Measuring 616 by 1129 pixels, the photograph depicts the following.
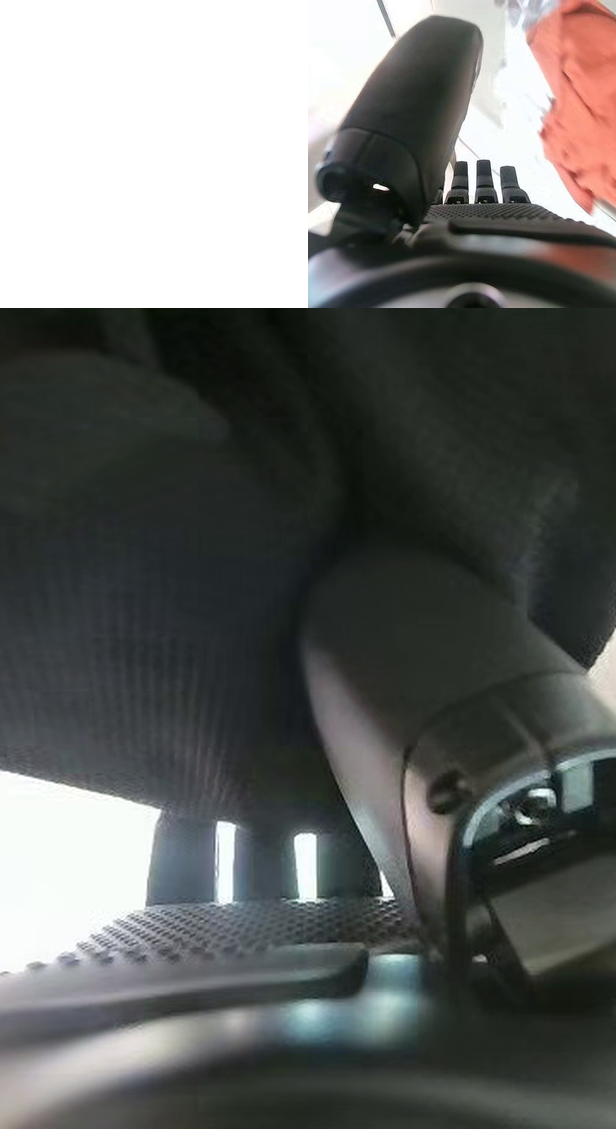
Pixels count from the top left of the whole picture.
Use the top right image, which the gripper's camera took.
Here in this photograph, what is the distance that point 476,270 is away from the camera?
1.81 inches

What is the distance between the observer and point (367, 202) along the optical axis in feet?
0.173

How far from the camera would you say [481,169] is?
0.155m

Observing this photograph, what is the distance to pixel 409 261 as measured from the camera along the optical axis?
0.046 meters

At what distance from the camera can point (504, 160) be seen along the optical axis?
60.3 centimetres

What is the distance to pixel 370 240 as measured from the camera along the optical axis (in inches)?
1.95

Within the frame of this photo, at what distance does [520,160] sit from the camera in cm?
52.2
